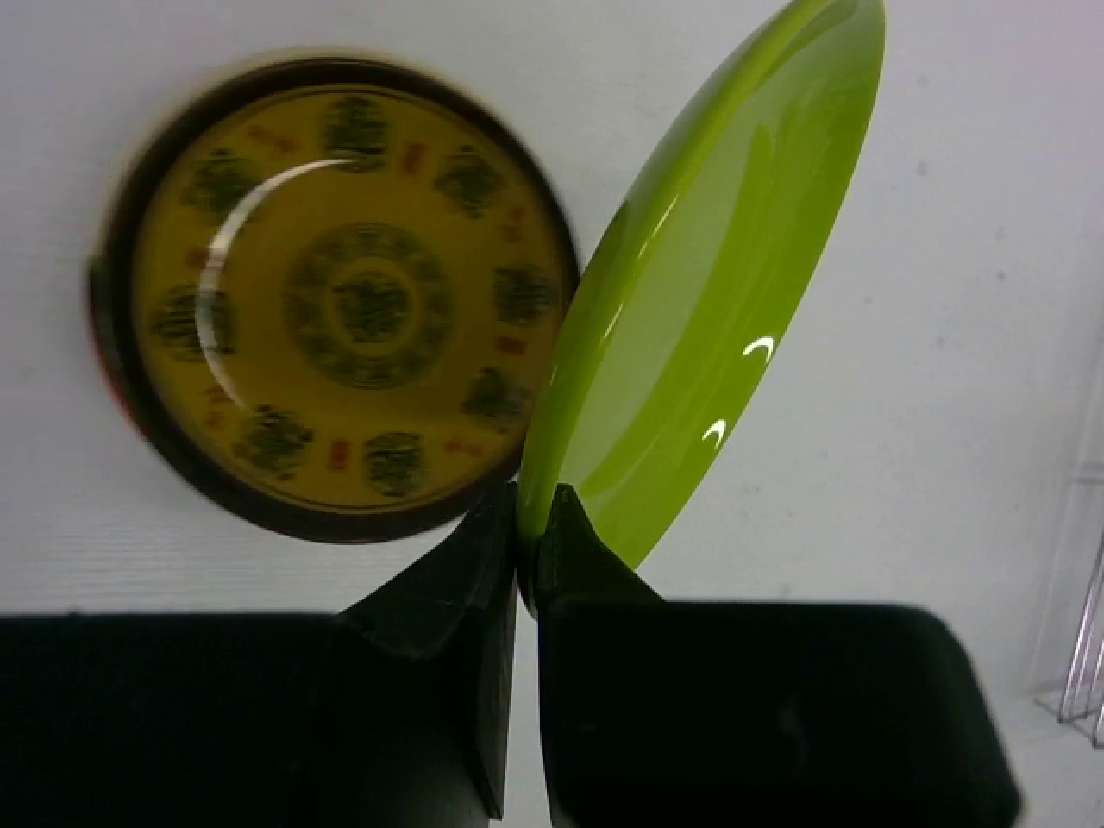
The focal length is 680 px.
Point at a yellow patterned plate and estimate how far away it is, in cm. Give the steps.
Location: (335, 275)
Edges: (254, 521), (402, 70)
Size in pixels = sqrt((402 - 254)^2 + (521 - 70)^2) = 475 px
Physical size: about 14.8 cm
Depth = focal length * physical size / size in pixels = 680 * 14.8 / 475 = 21.2 cm
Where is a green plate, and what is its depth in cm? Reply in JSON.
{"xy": [696, 280], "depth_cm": 18.1}
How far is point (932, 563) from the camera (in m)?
0.449
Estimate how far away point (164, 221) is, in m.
0.186
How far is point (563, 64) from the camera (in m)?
0.270
